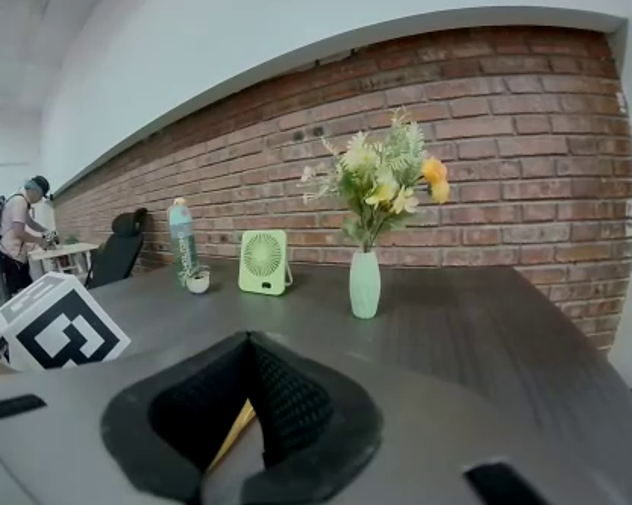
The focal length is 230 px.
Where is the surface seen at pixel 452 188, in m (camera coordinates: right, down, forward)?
(0.396, -0.169, 0.625)

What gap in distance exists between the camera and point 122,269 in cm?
87.7

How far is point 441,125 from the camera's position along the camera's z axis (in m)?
0.59

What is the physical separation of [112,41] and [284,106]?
146.1cm

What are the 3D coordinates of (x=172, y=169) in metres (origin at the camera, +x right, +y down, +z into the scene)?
(-0.718, -0.422, 0.955)

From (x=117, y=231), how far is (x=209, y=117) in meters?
0.89

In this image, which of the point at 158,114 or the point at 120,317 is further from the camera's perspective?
the point at 158,114

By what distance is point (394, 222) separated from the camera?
14.97 inches

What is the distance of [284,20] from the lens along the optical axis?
1.630 ft

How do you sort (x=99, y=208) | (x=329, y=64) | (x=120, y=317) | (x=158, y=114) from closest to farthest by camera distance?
(x=120, y=317) < (x=329, y=64) < (x=158, y=114) < (x=99, y=208)

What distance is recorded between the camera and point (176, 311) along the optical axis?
0.47m

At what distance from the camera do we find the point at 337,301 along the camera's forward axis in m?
0.53

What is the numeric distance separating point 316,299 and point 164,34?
1.30 metres

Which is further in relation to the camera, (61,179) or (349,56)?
(61,179)

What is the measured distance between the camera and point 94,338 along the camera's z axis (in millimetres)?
108

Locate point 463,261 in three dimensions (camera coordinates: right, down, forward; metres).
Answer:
(0.435, 0.034, 0.660)

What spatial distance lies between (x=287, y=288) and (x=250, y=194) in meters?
0.43

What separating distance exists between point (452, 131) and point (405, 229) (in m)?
0.31

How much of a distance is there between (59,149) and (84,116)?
1.00 m

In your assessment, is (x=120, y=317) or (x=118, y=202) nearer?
(x=120, y=317)

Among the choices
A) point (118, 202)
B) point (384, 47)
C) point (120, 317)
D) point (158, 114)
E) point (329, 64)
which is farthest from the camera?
point (118, 202)

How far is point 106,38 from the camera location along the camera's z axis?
2.451 ft

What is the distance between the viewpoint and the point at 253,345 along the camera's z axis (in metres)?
0.10
